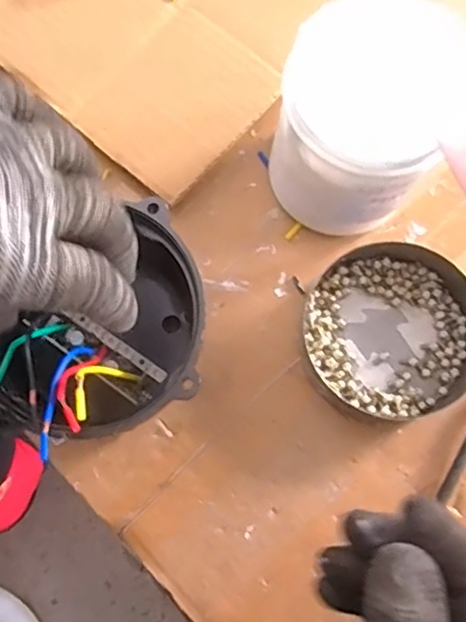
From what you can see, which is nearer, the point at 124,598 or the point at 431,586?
the point at 431,586

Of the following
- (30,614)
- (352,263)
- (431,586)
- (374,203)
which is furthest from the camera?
(30,614)

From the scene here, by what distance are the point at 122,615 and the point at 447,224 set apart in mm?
718

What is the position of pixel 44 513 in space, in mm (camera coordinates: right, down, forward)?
(-274, 295, 862)

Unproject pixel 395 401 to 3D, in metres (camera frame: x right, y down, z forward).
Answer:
(0.097, 0.055, 0.377)

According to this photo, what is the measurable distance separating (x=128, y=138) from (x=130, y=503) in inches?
9.34

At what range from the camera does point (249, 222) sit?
418mm

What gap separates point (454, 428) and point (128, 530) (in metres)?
0.21

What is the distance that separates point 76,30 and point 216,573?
367 millimetres

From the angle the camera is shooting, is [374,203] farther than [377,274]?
No

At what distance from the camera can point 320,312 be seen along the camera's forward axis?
0.39 meters

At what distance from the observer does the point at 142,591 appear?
85.7 cm

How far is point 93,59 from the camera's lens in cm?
42.2

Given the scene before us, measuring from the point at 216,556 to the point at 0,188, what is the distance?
250 mm

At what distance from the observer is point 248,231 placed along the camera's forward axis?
16.37 inches

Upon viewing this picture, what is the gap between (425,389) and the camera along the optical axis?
388 millimetres

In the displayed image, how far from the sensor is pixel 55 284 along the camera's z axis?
0.22 meters

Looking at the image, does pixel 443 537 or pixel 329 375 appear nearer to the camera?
pixel 443 537

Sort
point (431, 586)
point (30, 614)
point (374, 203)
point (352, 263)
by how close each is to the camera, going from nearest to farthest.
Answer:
point (431, 586) → point (374, 203) → point (352, 263) → point (30, 614)

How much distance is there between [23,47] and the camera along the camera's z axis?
16.43 inches

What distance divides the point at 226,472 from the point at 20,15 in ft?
1.11

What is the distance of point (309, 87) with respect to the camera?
1.063 feet

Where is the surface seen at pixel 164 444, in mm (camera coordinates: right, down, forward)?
(-43, 83, 374)
